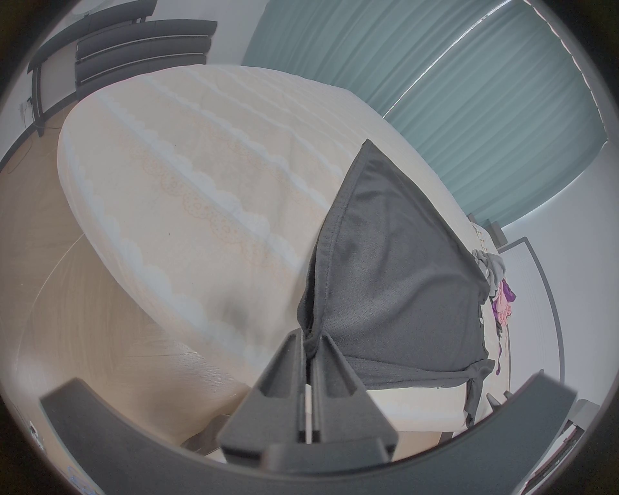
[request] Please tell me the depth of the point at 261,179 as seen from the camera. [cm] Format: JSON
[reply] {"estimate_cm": 14.4}
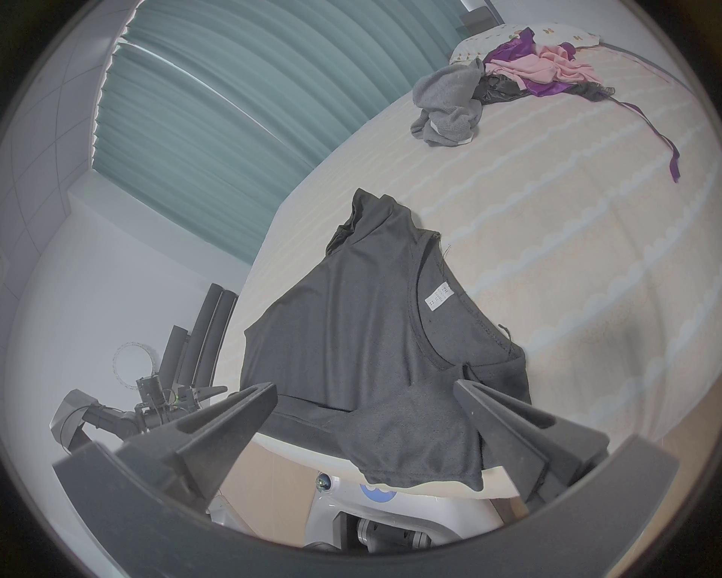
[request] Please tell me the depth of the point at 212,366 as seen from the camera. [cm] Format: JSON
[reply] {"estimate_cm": 163.9}
